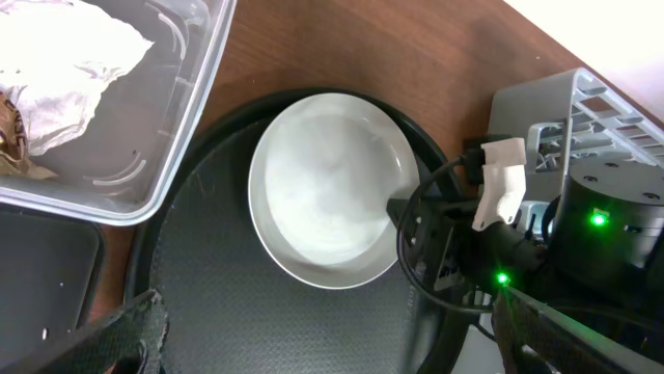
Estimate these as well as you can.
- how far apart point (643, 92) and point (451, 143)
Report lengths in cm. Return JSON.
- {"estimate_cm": 50}
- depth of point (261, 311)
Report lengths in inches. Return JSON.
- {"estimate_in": 12}
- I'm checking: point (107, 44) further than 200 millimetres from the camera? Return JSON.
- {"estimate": true}
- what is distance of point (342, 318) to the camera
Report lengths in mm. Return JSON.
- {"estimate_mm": 340}
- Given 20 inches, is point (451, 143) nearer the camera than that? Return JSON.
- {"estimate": true}
